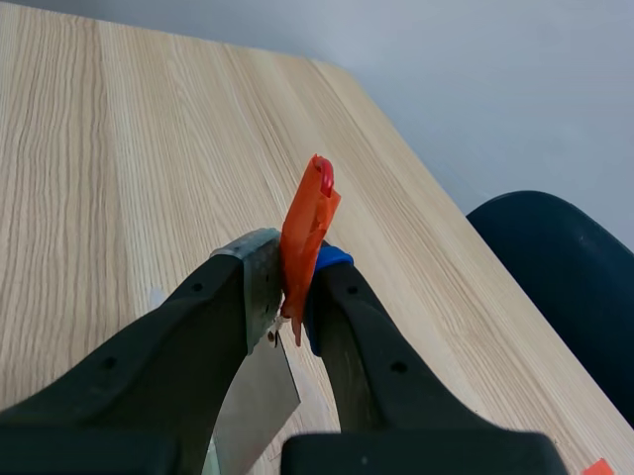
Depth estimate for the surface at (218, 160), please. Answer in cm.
40.2 cm, roughly.
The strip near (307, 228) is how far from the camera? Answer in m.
Approximately 0.100 m.
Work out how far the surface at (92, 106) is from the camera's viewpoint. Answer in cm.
39.0 cm or so.
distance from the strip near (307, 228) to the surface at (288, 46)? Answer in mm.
I'd say 652 mm.
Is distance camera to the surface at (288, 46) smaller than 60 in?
Yes
